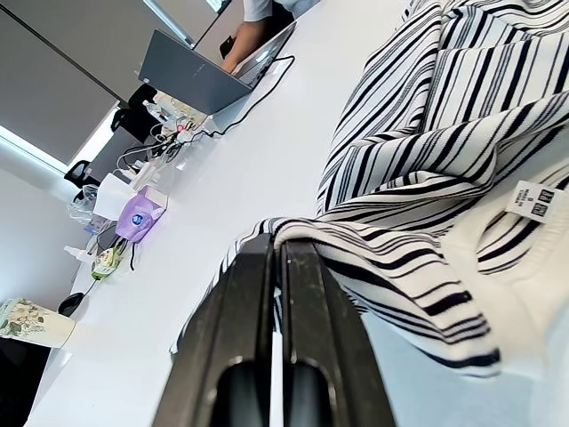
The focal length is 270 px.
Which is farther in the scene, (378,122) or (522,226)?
(378,122)

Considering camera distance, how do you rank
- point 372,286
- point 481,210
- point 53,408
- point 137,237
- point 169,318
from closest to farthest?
1. point 372,286
2. point 481,210
3. point 169,318
4. point 53,408
5. point 137,237

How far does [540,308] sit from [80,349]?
0.718m

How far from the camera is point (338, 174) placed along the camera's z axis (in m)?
0.172

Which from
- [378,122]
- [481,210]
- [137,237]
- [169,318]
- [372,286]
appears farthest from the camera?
[137,237]

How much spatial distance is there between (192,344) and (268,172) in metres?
0.348

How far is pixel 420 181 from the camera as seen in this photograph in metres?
0.144

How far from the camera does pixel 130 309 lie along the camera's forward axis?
1.546 ft

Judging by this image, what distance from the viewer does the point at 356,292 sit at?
0.100 metres

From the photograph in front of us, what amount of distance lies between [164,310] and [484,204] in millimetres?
382

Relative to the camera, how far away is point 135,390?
12.42 inches

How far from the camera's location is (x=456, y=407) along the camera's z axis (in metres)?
0.121

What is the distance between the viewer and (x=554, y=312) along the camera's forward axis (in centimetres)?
11.3

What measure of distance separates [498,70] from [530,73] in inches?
0.61

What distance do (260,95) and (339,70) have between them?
28.7 centimetres

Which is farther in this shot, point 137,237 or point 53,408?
point 137,237

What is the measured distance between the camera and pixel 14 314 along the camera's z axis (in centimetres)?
59.3

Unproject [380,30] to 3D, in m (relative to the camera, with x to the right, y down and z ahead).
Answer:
(0.135, -0.283, 0.385)

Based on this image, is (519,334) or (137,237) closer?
(519,334)

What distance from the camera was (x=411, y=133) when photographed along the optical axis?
0.170 meters

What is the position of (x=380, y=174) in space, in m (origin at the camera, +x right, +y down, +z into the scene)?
(0.053, -0.030, 0.152)

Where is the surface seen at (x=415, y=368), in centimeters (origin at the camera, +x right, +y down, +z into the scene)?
(6.7, 7.3, 13.9)

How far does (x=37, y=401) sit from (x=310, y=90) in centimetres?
83.5
